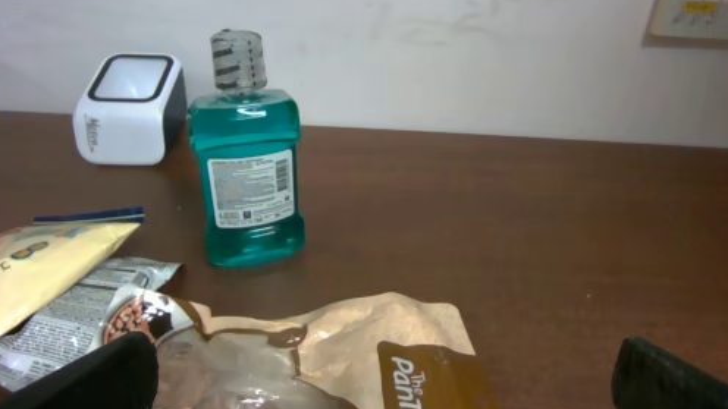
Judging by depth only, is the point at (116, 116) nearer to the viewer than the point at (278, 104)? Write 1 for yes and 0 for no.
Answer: 0
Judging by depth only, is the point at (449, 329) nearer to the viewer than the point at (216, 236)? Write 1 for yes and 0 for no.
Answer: 1
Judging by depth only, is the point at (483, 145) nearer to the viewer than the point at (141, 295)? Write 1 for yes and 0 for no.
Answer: 0
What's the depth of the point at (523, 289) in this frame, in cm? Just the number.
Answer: 36.9
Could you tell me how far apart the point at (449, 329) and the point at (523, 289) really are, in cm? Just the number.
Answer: 9.7
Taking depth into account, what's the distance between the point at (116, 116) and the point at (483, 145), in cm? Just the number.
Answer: 41.7
